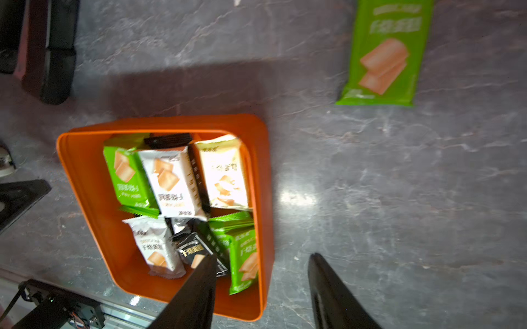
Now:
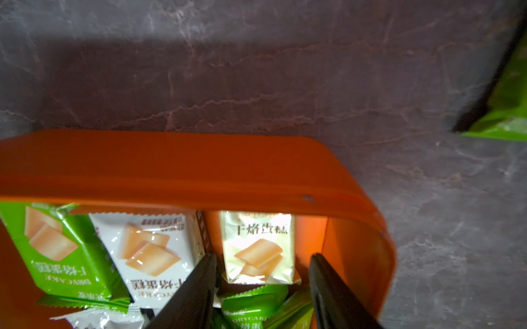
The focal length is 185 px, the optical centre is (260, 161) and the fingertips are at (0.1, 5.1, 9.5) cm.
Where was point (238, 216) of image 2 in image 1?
[209, 157]
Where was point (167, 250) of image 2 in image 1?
[172, 173]
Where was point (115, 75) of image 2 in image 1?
[152, 89]
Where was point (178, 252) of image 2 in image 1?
[178, 175]
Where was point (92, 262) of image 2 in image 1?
[141, 182]
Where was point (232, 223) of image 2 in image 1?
[208, 163]
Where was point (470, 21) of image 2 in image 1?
[324, 38]
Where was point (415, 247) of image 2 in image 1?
[337, 190]
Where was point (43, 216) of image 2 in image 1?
[121, 156]
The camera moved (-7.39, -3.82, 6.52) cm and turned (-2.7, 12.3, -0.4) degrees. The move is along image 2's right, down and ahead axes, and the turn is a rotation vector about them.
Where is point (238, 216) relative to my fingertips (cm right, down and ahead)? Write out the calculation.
Match in image 1: (209, 157)
Lens distortion: small
Corrected for the turn = (209, 157) rotated by (2.7, -12.3, 0.4) degrees = (163, 147)
Parallax in x = 163 - 238 = -75 px
Pixels from centre = 163 - 260 = -97 px
Depth = (focal length × move right - pixels from centre × move ahead) / parallax = (185 × (-7.39) - (-97) × 6.52) / (-75) = (-1367.15 - (-632.44)) / (-75) = -734.71 / (-75) = 9.8 cm
Right of the camera = (x - centre x) × depth / focal length = (238 - 260) × 9.8 / 185 = -1.2 cm
Down from the camera = (y - centre y) × depth / focal length = (216 - 161) × 9.8 / 185 = 2.9 cm
From the fingertips = (right, down, depth) - fingertips = (-1.2, 2.9, 9.8) - (0.1, 5.1, 9.5) = (-1.3, -2.2, 0.3) cm
Between the fingers? no
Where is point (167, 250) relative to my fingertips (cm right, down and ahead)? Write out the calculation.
Match in image 1: (172, 173)
Lens distortion: small
Corrected for the turn = (172, 173) rotated by (2.7, -12.3, 0.4) degrees = (117, 164)
Parallax in y = 164 - 250 = -86 px
Pixels from centre = 164 - 161 = 3 px
Depth = (focal length × move down - pixels from centre × move ahead) / parallax = (185 × (-3.82) - 3 × 6.52) / (-86) = (-706.7 - 19.56) / (-86) = -726.26 / (-86) = 8.4 cm
Right of the camera ≈ -4.3 cm
Down from the camera ≈ 3.8 cm
From the fingertips = (right, down, depth) - fingertips = (-4.3, 3.8, 8.4) - (0.1, 5.1, 9.5) = (-4.4, -1.3, -1.1) cm
Between the fingers? maybe
